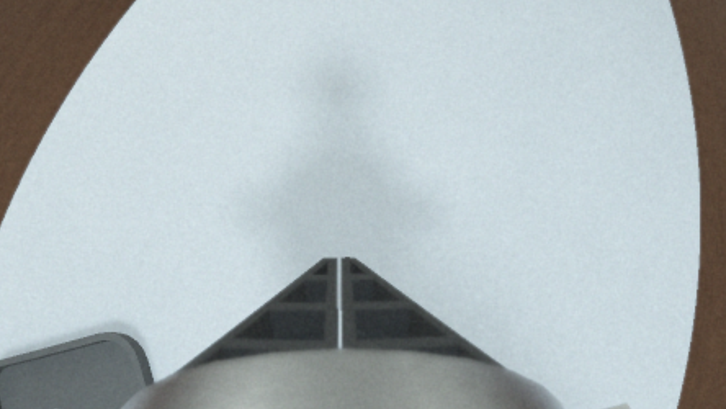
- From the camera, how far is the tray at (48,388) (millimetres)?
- Roughly 182 millimetres.
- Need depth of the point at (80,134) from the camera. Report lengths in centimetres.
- Approximately 24.3 centimetres.
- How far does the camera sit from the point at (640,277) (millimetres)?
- Approximately 239 millimetres.
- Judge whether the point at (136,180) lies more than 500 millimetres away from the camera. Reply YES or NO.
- NO
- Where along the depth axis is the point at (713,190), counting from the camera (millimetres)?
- 1381 millimetres.
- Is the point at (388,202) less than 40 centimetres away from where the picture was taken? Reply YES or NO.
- YES
